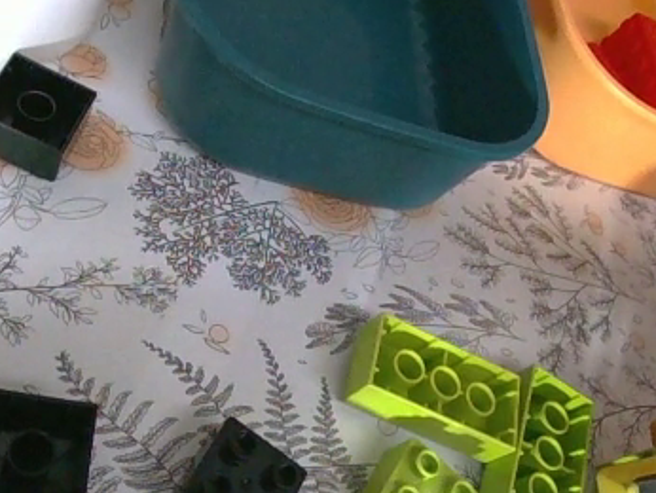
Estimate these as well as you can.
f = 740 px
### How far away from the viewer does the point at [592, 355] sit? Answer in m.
The camera sees the point at [592, 355] at a depth of 0.352 m.

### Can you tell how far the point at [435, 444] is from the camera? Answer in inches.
The camera sees the point at [435, 444] at a depth of 11.3 in.

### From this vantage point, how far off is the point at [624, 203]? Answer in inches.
The point at [624, 203] has a depth from the camera of 16.7 in.

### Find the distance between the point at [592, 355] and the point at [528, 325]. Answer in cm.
Going straight from the point at [592, 355] to the point at [528, 325] covers 3.7 cm.

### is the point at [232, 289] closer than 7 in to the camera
No

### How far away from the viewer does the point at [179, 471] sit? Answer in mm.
In camera coordinates, the point at [179, 471] has a depth of 236 mm.

